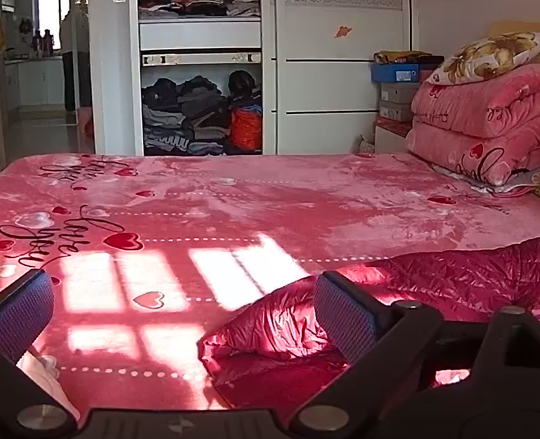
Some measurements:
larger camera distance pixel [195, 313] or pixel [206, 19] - Pixel [206, 19].
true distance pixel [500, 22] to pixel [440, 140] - 0.71 meters.
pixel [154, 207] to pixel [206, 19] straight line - 1.61 meters.
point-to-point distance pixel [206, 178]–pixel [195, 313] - 0.75 meters.
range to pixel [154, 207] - 1.11 meters.
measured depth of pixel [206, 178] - 1.38 meters.
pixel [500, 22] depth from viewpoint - 1.62 meters.
